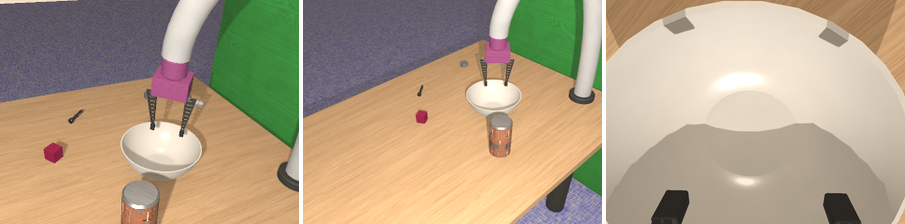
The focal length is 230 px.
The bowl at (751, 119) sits 0.189m from the camera.
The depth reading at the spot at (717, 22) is 0.119m.
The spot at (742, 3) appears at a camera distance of 0.103m.
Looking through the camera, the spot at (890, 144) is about 0.138m away.
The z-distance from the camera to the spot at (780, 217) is 0.196m.
